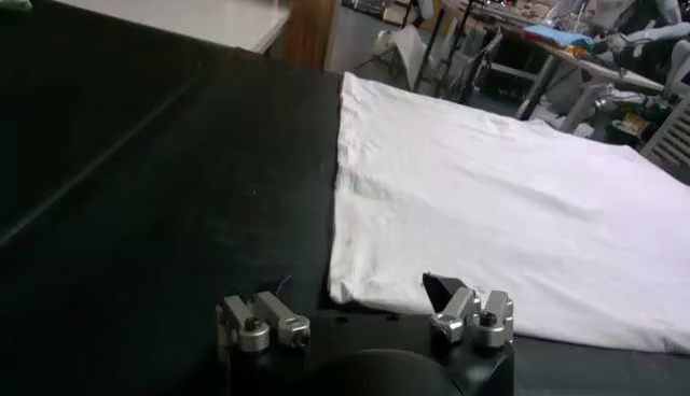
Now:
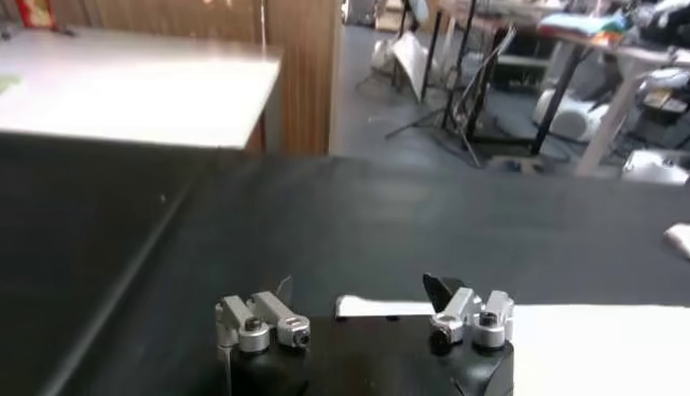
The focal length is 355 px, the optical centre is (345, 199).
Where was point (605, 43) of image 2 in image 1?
[571, 55]
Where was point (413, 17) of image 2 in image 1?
[418, 12]
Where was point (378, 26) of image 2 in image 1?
[386, 18]
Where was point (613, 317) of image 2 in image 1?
[476, 169]
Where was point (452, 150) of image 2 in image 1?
hidden
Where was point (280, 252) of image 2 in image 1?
[276, 102]
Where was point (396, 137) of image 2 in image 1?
hidden
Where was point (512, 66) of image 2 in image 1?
[502, 74]
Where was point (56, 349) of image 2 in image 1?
[142, 109]
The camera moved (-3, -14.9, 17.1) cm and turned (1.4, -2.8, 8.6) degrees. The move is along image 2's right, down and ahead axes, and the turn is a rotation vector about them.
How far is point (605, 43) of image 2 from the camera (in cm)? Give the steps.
In image 1: (571, 55)
Lens distortion: small
With the camera's turn undone = (571, 55) rotated by (-1.4, 2.8, -8.6) degrees = (569, 27)
Shift in x = 569 - 605 = -36 px
Pixels from centre = 569 - 345 = 224 px
Depth = (focal length * move right - pixels from centre * move ahead) / shift = (355 * (-3) - 224 * 17.1) / (-36) = (-1065 - 3830.4) / (-36) = -4895.4 / (-36) = 136.0 cm
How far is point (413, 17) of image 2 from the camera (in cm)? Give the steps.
In image 1: (418, 12)
Lens distortion: small
With the camera's turn undone = (418, 12) rotated by (-1.4, 2.8, -8.6) degrees = (407, 11)
Shift in x = 407 - 413 = -6 px, too small to triangulate
Estimated depth: about 345.6 cm
